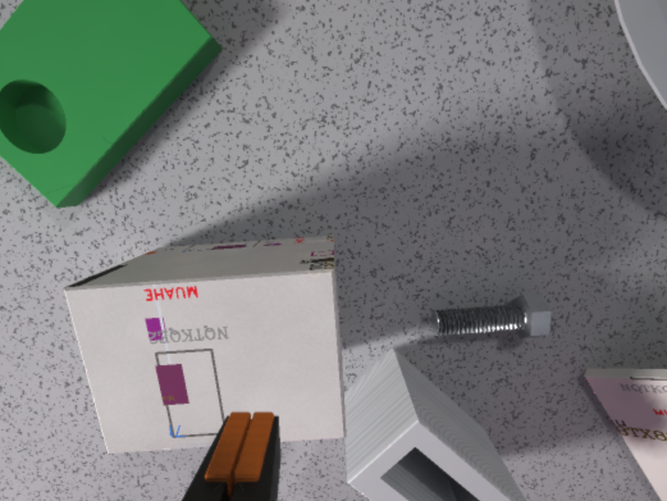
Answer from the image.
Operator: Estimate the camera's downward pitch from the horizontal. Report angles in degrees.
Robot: About 80°
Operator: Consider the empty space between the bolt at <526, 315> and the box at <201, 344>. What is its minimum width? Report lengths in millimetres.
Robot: About 43 mm
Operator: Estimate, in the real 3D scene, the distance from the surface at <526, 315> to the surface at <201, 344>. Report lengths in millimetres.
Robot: About 135 mm
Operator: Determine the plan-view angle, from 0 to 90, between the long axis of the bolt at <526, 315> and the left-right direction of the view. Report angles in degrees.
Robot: About 4°
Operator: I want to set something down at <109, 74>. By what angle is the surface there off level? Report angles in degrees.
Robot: About 0°
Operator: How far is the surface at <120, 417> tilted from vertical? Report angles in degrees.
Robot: About 90°
